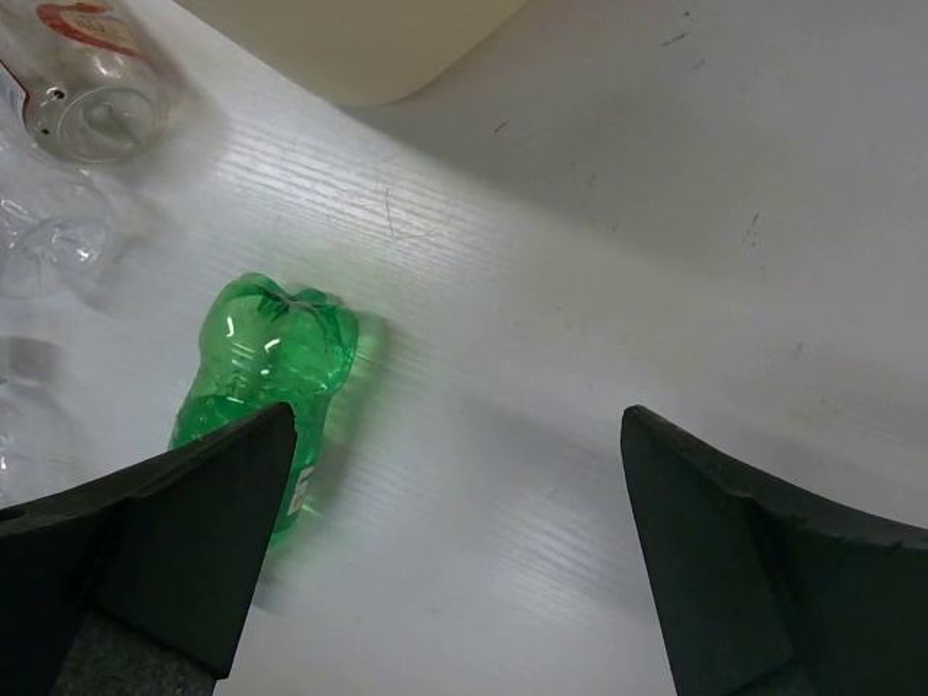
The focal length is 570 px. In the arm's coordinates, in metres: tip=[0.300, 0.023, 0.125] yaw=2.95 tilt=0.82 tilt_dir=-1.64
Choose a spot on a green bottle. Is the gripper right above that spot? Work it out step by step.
Green bottle: at (276, 347)
Where the gripper would land: (499, 372)
Error right in the picture ≈ -0.083 m
Error up in the picture ≈ 0.013 m
Picture right, in the arm's axes = (cos(yaw), sin(yaw)) = (cos(2.95), sin(2.95)) = (-0.982, 0.190)
Picture up, in the arm's axes = (-sin(yaw), cos(yaw)) = (-0.190, -0.982)
Move = error right × picture right + error up × picture up = -0.083 × (-0.982, 0.190) + 0.013 × (-0.190, -0.982) = (0.079, -0.029) m
Goal = tip + move = (0.300, 0.023) + (0.079, -0.029) = (0.379, -0.006) m
Length of the move = √(0.079² + (-0.029)²) = 0.084 m
Lined up (within 0.02 m)? 0.084 ≥ 0.02, so no
